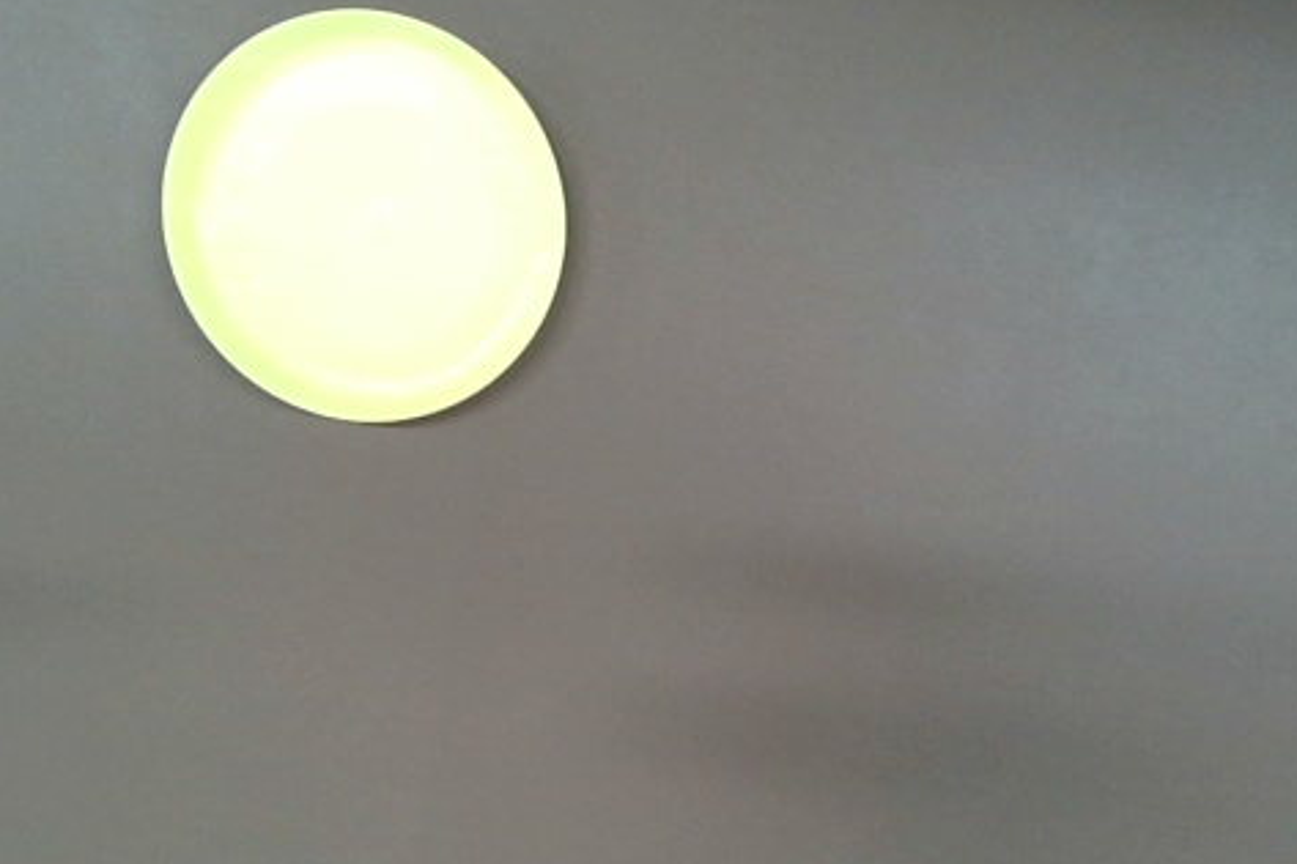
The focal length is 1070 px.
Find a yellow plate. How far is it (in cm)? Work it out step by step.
Pixel: (366, 223)
Endpoints: (363, 12), (363, 421)
Size in the image = 421 - 12 = 409 px
Real size ≈ 18.6 cm
Depth = focal length · real size / size in the image = 1070 · 18.6 / 409 = 48.7 cm
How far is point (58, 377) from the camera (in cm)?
51.5
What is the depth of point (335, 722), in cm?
56.5
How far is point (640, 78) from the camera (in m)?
0.502
